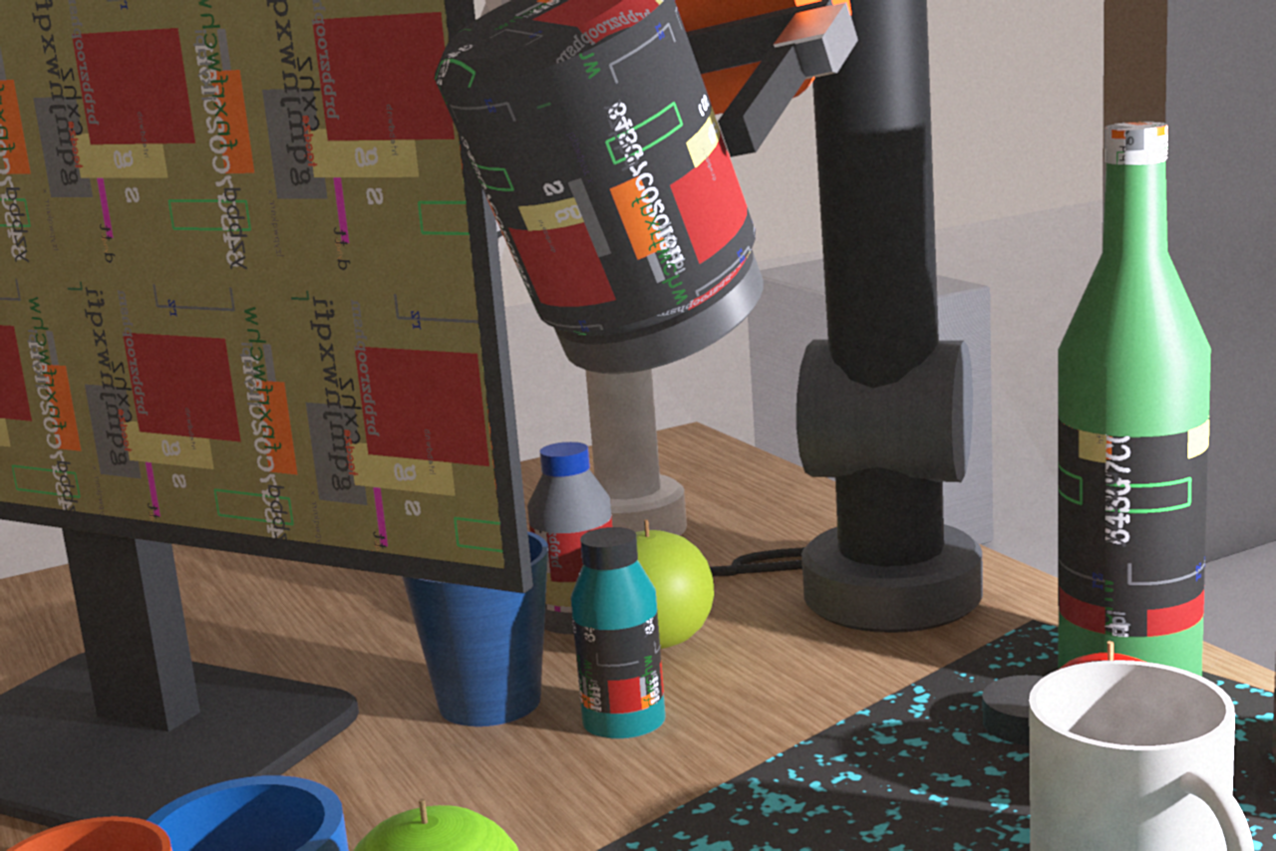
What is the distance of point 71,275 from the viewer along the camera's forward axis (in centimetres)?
81.1

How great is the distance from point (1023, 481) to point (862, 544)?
100.11 inches

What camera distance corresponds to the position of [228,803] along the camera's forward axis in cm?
74.7

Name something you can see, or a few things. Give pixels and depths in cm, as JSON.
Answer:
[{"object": "cup", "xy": [483, 645], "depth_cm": 87.0}, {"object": "bottle", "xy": [616, 638], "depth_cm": 84.9}]

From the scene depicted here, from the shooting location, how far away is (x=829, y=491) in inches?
48.11

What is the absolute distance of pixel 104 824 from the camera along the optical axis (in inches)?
24.67

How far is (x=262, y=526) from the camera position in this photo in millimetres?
798

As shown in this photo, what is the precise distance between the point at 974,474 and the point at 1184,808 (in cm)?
243.6

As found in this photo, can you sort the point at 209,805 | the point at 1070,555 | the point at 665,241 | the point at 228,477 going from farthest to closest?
the point at 1070,555 > the point at 228,477 > the point at 209,805 > the point at 665,241

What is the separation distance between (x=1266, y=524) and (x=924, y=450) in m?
2.28

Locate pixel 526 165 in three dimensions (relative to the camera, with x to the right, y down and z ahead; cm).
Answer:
(-3.4, -7.8, 48.7)

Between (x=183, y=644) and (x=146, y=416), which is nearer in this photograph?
(x=146, y=416)

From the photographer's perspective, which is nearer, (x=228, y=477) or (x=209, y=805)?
(x=209, y=805)

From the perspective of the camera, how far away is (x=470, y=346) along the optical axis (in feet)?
2.31

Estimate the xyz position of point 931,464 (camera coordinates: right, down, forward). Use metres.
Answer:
(0.172, 0.023, 0.947)

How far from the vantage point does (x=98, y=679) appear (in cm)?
90.8

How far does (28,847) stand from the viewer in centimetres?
61.5

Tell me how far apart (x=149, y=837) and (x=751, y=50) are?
0.38 meters
